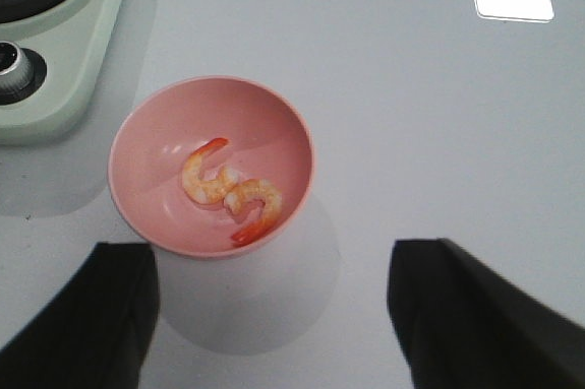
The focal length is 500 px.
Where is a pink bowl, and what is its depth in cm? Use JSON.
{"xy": [196, 111], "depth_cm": 37.3}
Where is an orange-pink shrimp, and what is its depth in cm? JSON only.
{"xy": [252, 189], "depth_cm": 36.7}
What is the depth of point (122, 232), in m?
0.368
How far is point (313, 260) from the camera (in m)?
0.357
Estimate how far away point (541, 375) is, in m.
0.071
